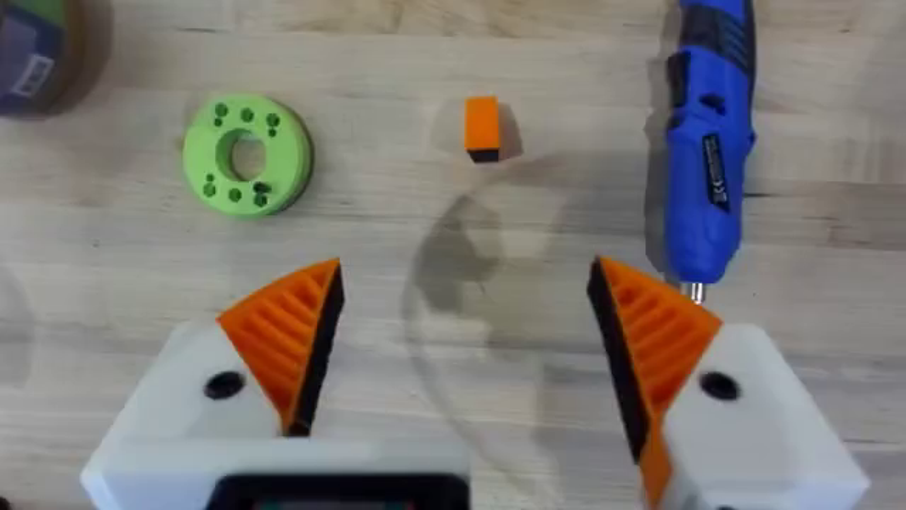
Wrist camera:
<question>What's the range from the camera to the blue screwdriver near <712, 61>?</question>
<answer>approx. 32.5 centimetres</answer>
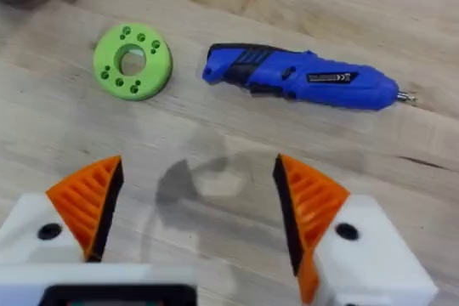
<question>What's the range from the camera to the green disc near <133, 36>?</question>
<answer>approx. 35.8 centimetres</answer>
